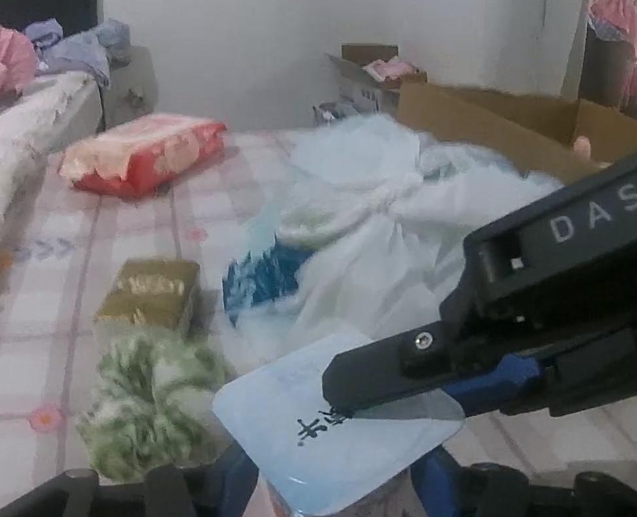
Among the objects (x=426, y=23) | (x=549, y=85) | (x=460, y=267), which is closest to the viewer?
(x=460, y=267)

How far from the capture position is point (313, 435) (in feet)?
0.393

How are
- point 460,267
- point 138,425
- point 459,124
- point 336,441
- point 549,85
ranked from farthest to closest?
point 549,85 → point 459,124 → point 460,267 → point 138,425 → point 336,441

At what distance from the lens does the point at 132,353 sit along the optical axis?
0.240m

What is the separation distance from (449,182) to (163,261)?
192 mm

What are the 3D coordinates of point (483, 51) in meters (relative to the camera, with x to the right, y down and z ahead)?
(0.584, -0.768, 1.607)

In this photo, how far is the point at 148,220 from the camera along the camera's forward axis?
43.9 centimetres

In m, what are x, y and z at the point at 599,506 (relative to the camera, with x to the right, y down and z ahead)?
(0.051, 0.043, 0.070)

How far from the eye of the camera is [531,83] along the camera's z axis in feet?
5.471

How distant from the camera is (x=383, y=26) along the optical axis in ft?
6.610

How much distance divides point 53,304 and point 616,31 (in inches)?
89.83

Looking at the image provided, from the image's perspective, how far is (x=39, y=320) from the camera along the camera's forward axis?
30.2cm

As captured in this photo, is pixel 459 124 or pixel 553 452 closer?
pixel 553 452

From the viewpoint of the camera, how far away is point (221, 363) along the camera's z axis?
0.741ft

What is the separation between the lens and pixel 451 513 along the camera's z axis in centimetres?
8.8

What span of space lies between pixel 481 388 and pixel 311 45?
82.09 inches

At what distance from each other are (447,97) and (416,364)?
0.353 meters

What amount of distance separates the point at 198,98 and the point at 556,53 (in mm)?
1416

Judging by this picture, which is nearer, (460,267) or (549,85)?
(460,267)

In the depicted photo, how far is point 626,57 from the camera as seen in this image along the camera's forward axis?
173.7cm

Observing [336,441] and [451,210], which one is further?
[451,210]

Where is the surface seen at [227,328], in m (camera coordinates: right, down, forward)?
(-0.057, 0.043, 0.303)

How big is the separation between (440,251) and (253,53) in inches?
75.27
